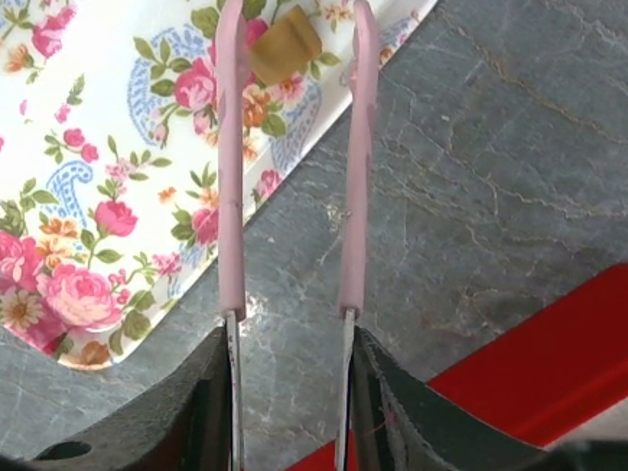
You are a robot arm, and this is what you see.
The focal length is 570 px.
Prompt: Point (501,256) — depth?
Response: 23.7 cm

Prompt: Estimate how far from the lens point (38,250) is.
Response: 21.7 cm

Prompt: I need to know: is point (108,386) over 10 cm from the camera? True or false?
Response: true

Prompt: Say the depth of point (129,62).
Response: 20.1 cm

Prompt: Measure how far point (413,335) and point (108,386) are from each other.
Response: 13.3 cm

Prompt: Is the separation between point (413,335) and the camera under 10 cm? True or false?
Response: false

